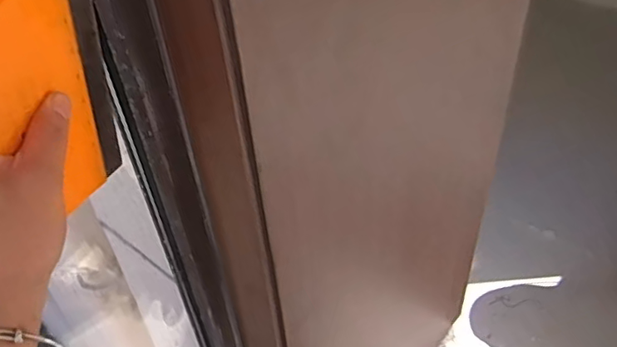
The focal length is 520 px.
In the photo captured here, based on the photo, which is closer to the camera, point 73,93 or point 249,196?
point 73,93

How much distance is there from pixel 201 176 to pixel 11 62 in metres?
0.19

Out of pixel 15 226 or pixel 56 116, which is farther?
pixel 56 116

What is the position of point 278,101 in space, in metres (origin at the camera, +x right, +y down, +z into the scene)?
(-0.021, -0.051, 0.375)

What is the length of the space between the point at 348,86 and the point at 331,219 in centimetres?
13.4

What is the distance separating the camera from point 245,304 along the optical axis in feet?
1.69

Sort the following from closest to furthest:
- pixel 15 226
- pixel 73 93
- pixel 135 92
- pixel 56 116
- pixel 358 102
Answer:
pixel 15 226, pixel 56 116, pixel 73 93, pixel 135 92, pixel 358 102

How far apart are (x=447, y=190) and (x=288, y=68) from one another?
40.0 centimetres

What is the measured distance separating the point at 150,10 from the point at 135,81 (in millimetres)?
54

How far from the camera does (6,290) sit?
24.4 cm

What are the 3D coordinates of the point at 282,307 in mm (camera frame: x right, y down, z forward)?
(-25, 127, 487)

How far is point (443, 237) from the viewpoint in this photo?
773 millimetres

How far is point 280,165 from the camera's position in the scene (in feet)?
1.33

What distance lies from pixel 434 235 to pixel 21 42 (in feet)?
1.97

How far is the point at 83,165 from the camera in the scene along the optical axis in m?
0.35

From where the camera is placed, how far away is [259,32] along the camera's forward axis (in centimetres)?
33.8

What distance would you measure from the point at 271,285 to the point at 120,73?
21.8 cm

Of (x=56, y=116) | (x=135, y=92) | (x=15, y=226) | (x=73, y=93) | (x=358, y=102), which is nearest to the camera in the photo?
(x=15, y=226)

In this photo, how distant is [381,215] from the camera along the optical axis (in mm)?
580

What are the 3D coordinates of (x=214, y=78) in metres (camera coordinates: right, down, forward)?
(-0.062, -0.062, 0.351)

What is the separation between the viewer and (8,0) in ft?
0.84

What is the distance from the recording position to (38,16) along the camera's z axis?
10.99 inches

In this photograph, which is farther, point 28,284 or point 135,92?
point 135,92
